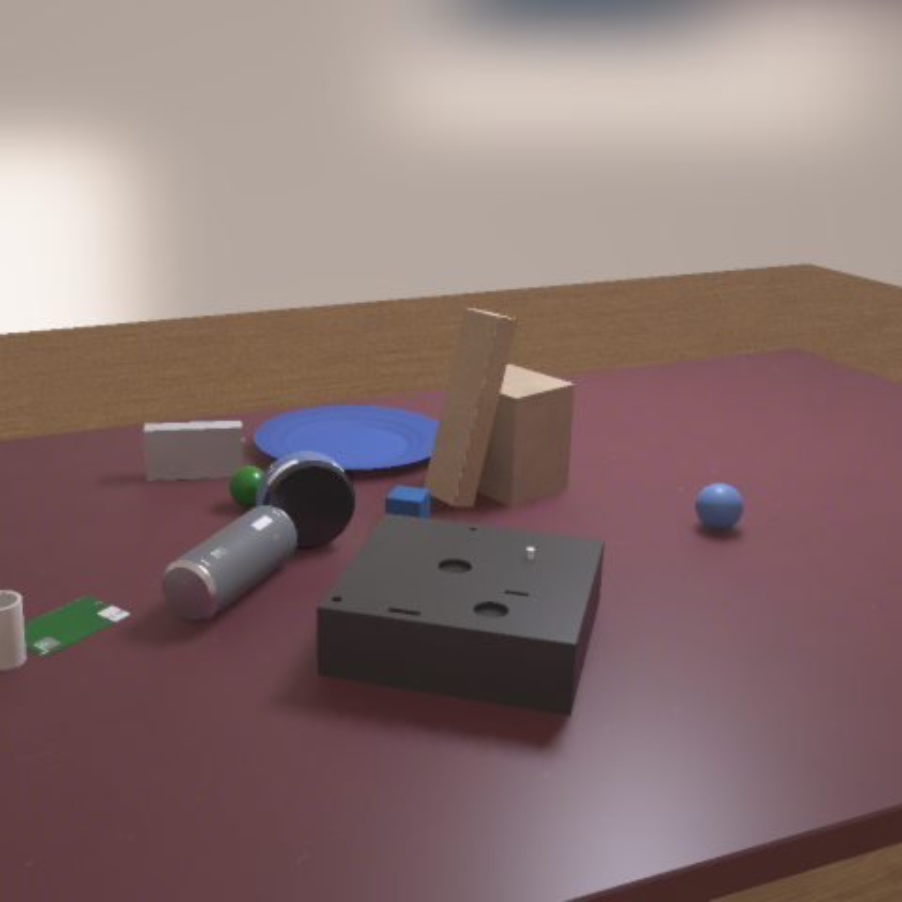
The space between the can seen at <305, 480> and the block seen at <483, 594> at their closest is 6 centimeters.
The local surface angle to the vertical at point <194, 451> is 0 deg.
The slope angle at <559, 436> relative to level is 90 deg.
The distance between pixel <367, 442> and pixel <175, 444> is 23 centimeters.
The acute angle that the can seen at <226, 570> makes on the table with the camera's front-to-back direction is 21 deg.
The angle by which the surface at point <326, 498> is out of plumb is 0 deg.
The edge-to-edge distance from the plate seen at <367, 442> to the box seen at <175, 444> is 3 centimeters.
